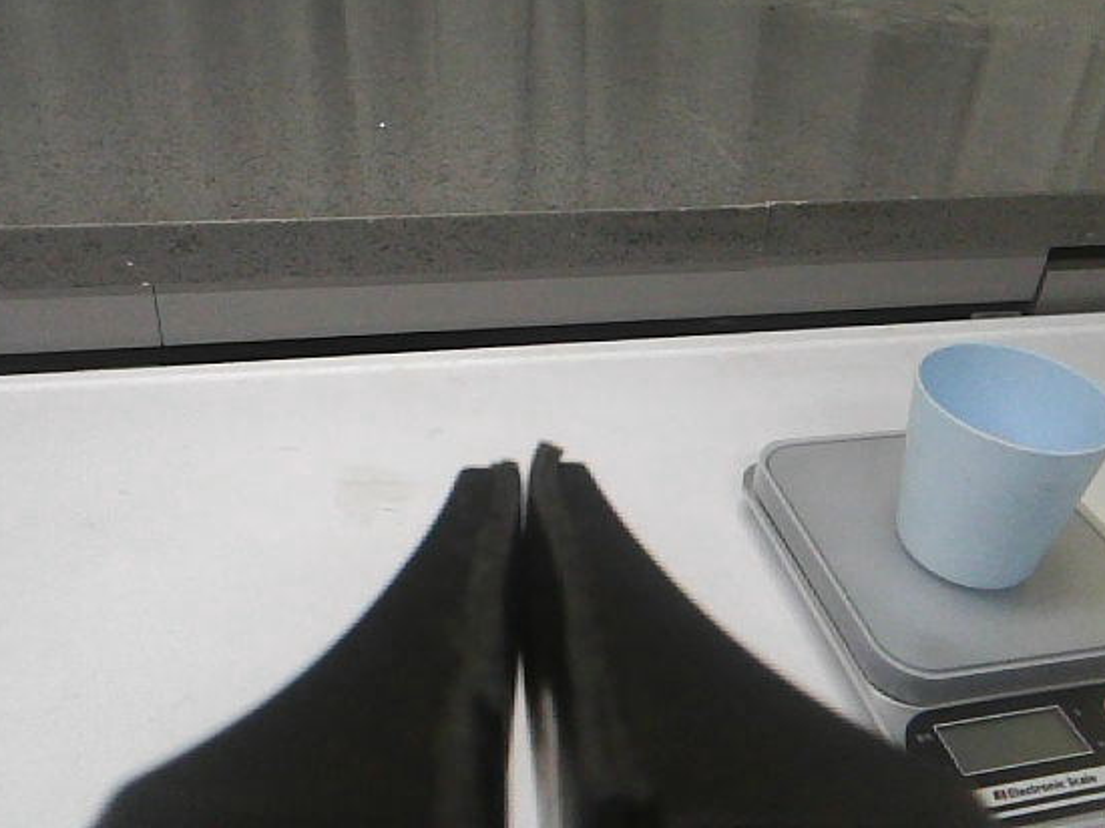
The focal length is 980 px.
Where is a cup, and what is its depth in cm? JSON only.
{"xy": [1017, 487], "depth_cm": 38.0}
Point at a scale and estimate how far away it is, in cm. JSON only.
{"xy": [1027, 688], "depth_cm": 39.0}
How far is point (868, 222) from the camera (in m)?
0.632
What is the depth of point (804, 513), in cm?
45.6
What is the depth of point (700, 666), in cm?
7.4
